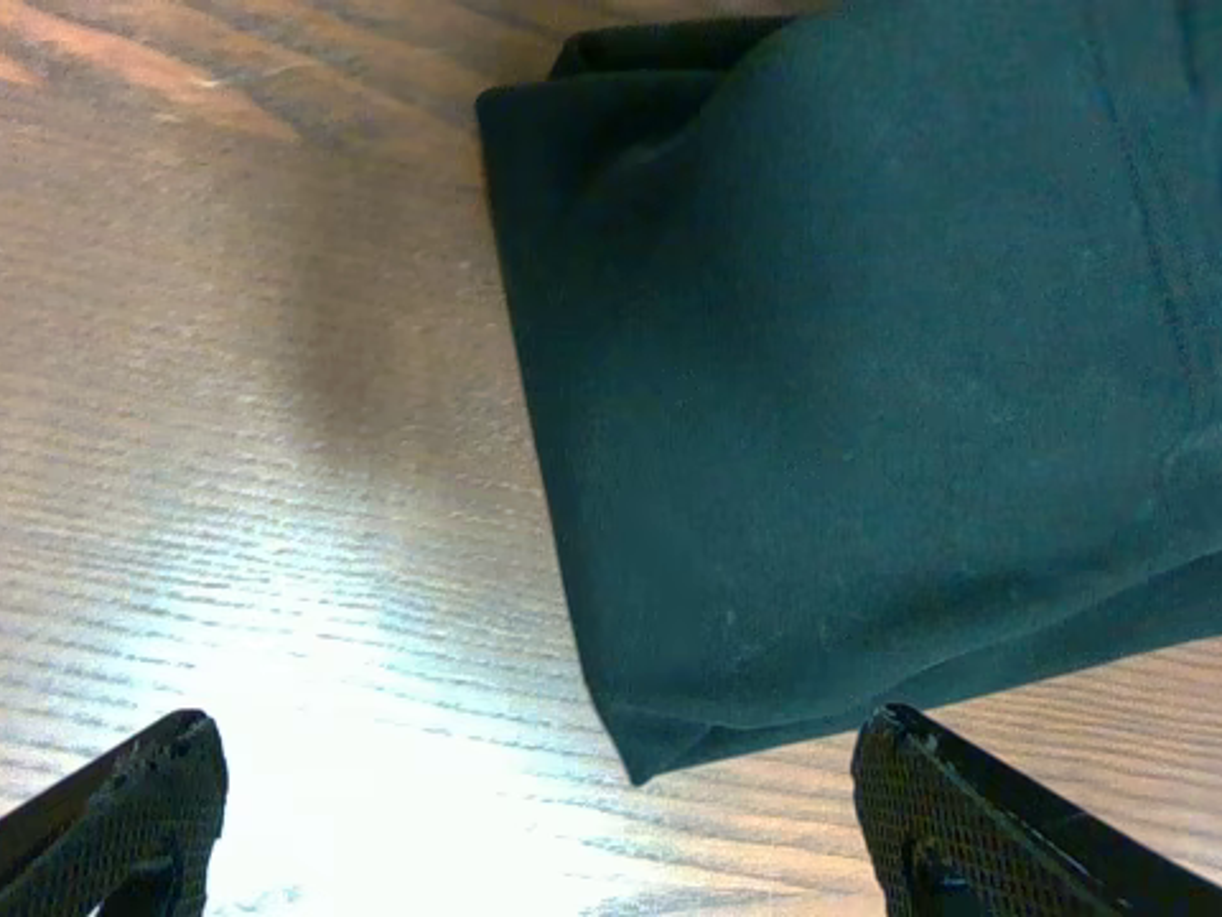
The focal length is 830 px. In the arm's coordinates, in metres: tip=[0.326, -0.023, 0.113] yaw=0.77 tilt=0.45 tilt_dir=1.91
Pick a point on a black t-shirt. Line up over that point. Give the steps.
Black t-shirt: at (925, 243)
Going straight down, the gripper lands at: (445, 563)
Offset right in the image ≈ 0.110 m
Offset up in the image ≈ 0.080 m
Image right, in the arm's axes = (cos(yaw), sin(yaw)) = (cos(0.77), sin(0.77)) = (0.718, 0.696)
Image up, in the arm's axes = (-sin(yaw), cos(yaw)) = (-0.696, 0.718)
Move = offset right × image right + offset up × image up = 0.110 × (0.718, 0.696) + 0.080 × (-0.696, 0.718) = (0.023, 0.134) m
Target = tip + move = (0.326, -0.023) + (0.023, 0.134) = (0.349, 0.111) m
Distance to move = √(0.023² + 0.134²) = 0.136 m
Already lined up (within 0.02 m)? 0.136 ≥ 0.02, so no
